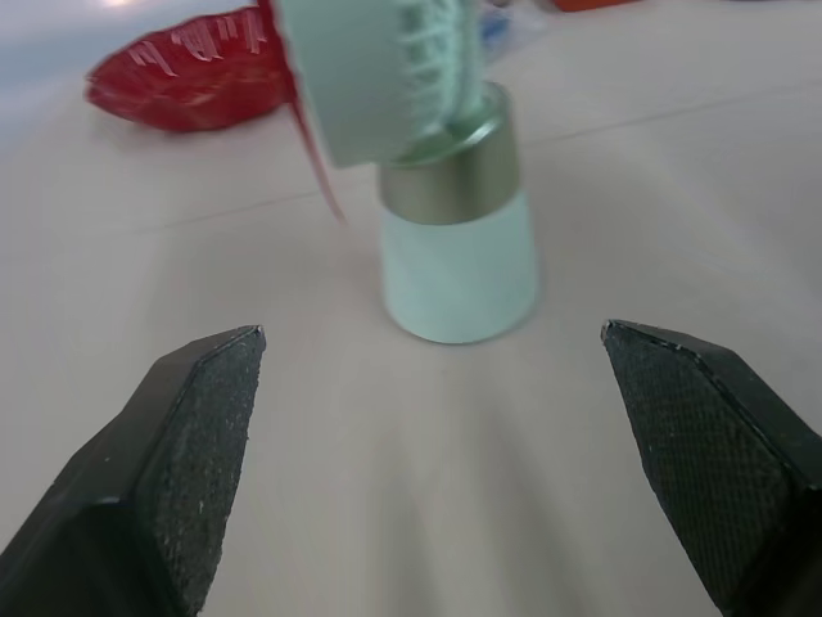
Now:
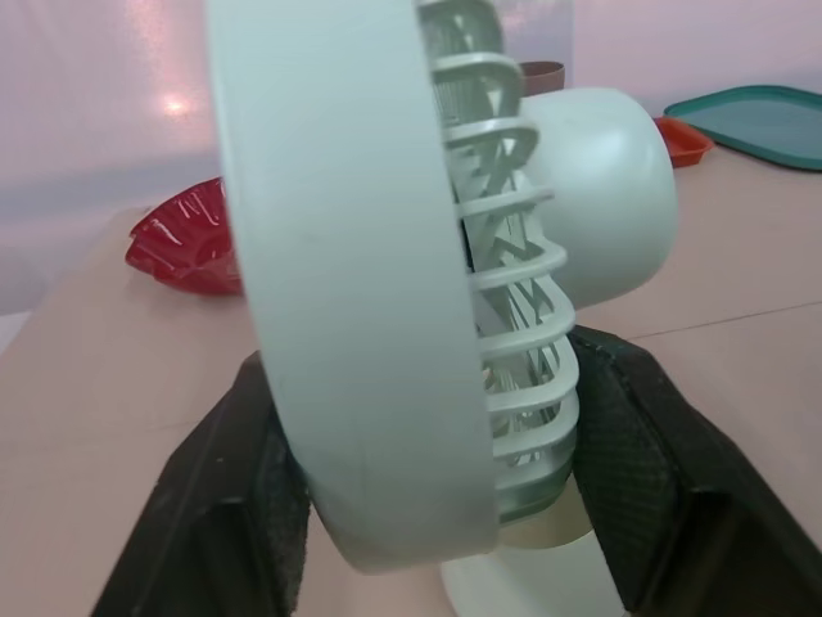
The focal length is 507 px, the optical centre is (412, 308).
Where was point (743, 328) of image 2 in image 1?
[645, 129]
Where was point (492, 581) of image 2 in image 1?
[410, 267]
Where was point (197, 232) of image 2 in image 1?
[153, 82]
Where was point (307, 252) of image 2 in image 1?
out of view
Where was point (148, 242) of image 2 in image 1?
[106, 85]
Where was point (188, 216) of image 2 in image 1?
[143, 66]
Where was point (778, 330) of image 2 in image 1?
[674, 129]
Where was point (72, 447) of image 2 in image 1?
[61, 249]
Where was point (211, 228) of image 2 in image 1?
[167, 79]
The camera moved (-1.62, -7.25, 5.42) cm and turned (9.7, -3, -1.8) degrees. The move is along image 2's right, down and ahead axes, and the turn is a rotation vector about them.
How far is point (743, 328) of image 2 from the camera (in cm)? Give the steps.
Match in image 1: (645, 129)
Lens distortion: small
Without the rotation = (645, 129) rotated by (-9.7, 3, 1.8) degrees = (671, 225)
Disparity in y = 225 - 328 = -103 px
Pixels from centre = 225 - 308 = -83 px
Depth = (focal length × move down - pixels from centre × move ahead) / disparity = (507 × (-7.25) - (-83) × 5.42) / (-103) = (-3675.75 - (-449.86)) / (-103) = -3225.89 / (-103) = 31.3 cm
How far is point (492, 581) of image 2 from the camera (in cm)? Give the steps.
Match in image 1: (410, 267)
Lens distortion: small
Without the rotation = (410, 267) rotated by (-9.7, 3, 1.8) degrees = (437, 353)
Disparity in y = 353 - 581 = -228 px
Pixels from centre = 353 - 308 = 45 px
Depth = (focal length × move down - pixels from centre × move ahead) / disparity = (507 × (-7.25) - 45 × 5.42) / (-228) = (-3675.75 - 243.9) / (-228) = -3919.65 / (-228) = 17.2 cm
